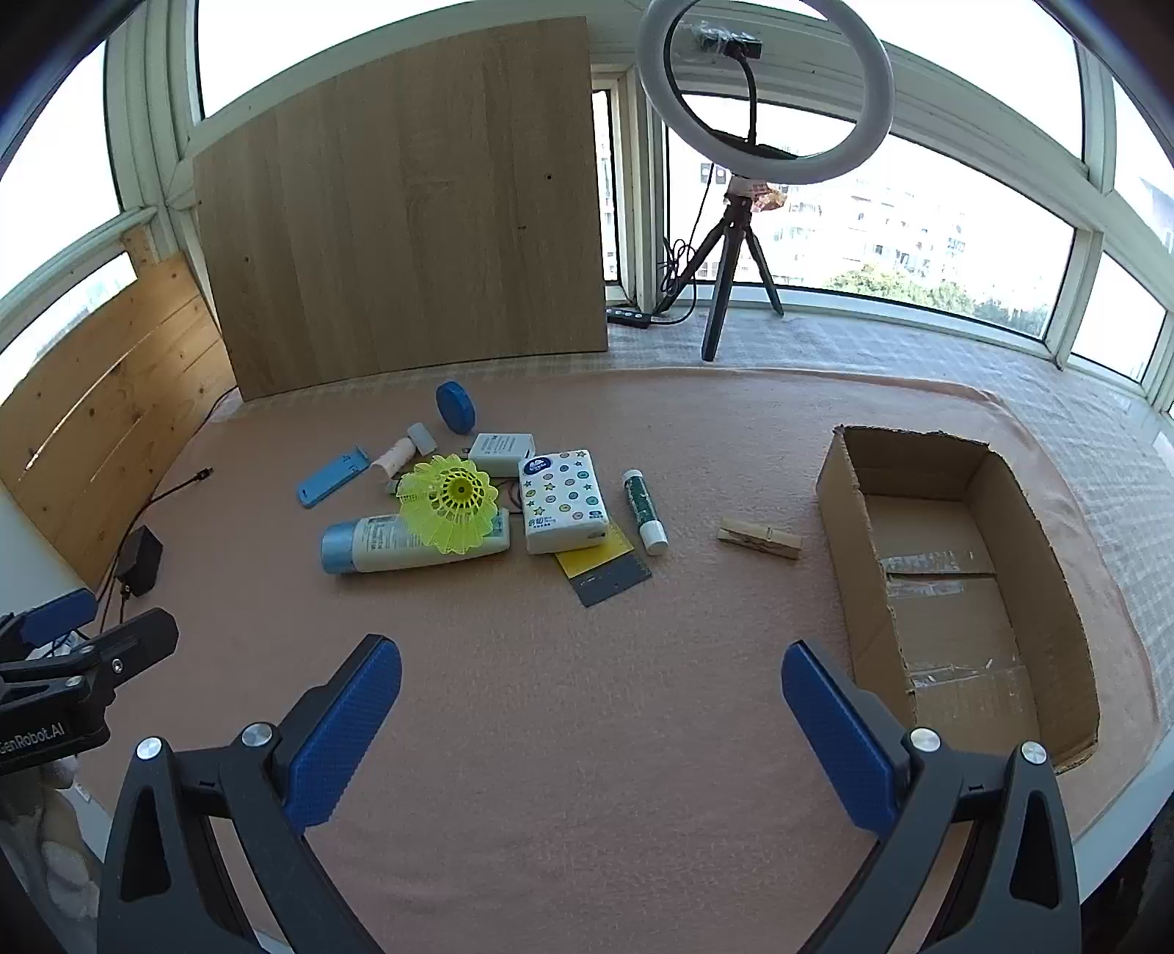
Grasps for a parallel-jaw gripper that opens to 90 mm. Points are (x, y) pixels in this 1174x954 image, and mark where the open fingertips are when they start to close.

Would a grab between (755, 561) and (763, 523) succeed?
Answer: Yes

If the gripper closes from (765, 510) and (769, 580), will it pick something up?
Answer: Yes

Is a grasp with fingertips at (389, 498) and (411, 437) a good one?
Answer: Yes

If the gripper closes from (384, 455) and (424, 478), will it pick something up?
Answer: Yes

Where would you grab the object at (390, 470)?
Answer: [[374, 492], [436, 435]]

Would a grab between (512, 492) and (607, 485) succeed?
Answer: Yes

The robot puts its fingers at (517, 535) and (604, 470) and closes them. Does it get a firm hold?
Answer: No

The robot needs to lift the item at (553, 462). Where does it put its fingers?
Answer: [[513, 487], [618, 516]]

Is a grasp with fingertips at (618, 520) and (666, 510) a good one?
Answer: Yes

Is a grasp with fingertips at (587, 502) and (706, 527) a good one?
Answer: No

